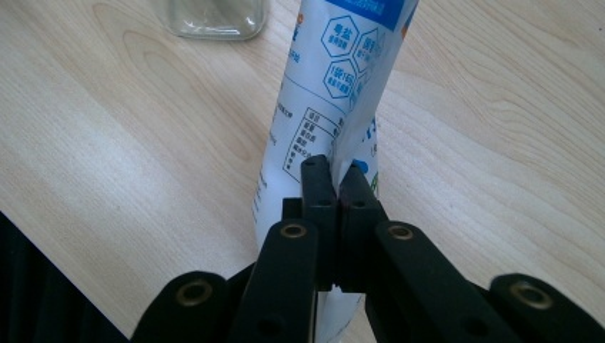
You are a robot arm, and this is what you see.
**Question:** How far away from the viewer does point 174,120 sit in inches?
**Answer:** 8.2

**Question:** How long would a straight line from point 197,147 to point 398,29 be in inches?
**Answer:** 6.0

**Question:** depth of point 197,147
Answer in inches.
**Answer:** 8.2

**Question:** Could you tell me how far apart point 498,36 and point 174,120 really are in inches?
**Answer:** 9.5

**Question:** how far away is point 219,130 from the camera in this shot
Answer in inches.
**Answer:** 8.3

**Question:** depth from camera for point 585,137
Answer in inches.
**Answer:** 8.7

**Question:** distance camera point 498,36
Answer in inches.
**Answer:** 8.9

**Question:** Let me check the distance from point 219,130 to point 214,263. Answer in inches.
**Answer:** 3.5

